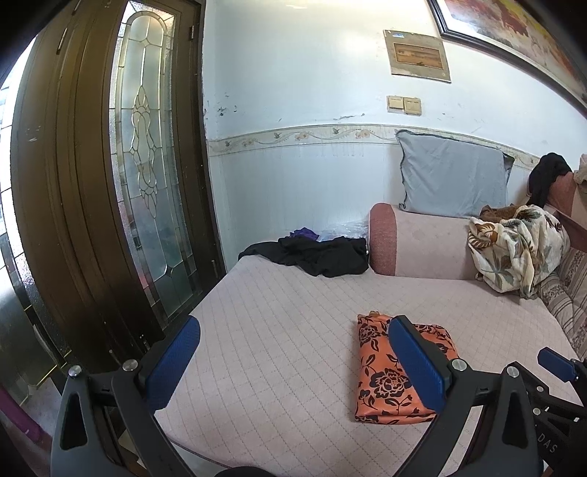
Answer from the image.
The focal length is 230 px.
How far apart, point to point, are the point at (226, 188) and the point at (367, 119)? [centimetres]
around 93.0 centimeters

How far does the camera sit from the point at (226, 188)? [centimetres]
around 135.6 centimeters

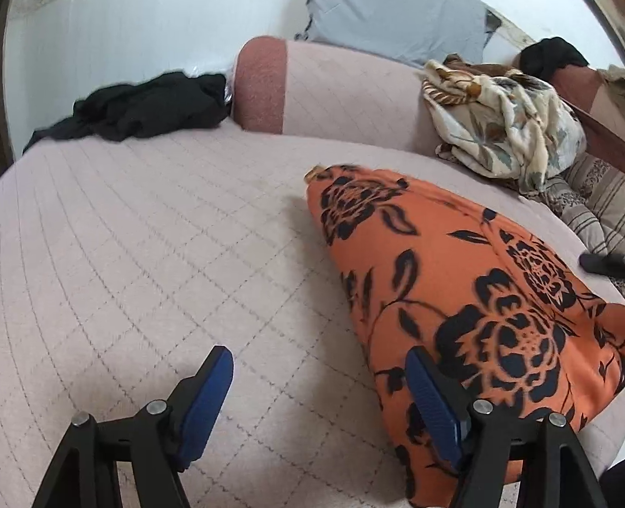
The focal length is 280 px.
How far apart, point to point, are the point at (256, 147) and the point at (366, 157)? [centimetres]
around 18.3 centimeters

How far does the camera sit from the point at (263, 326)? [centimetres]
around 17.0 centimeters

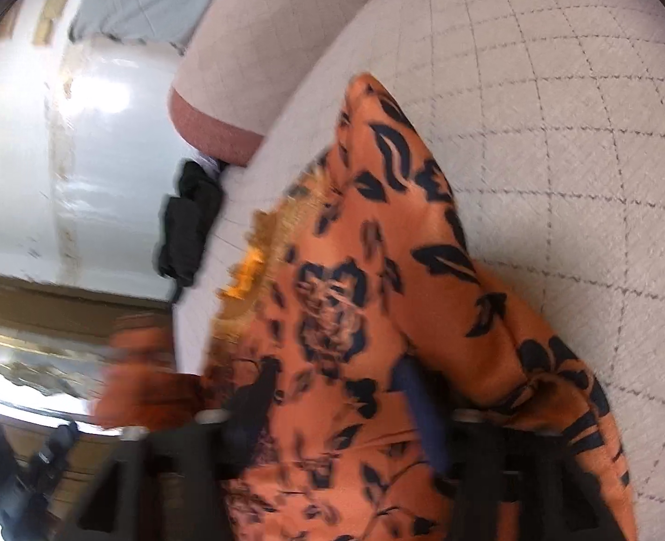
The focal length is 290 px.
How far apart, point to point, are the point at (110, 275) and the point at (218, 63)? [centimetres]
around 112.7 centimeters

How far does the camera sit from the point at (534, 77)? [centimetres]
around 9.5 centimeters

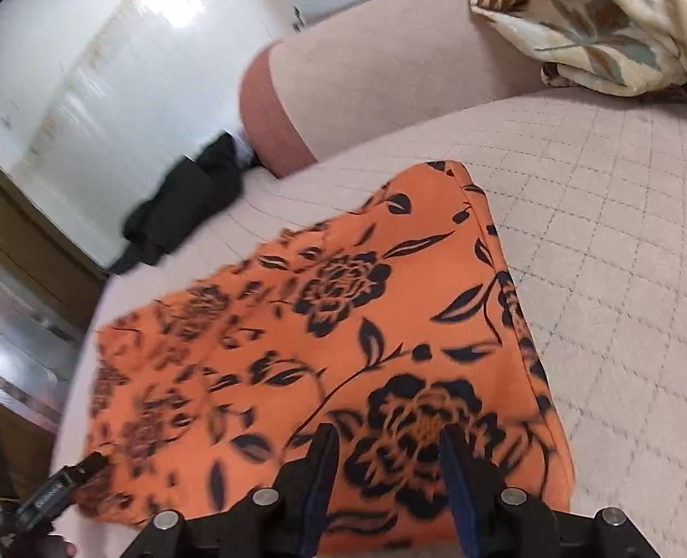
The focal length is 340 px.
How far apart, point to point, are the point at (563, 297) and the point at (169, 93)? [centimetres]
around 90.4 centimeters

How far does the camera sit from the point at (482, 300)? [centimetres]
around 16.1 centimeters

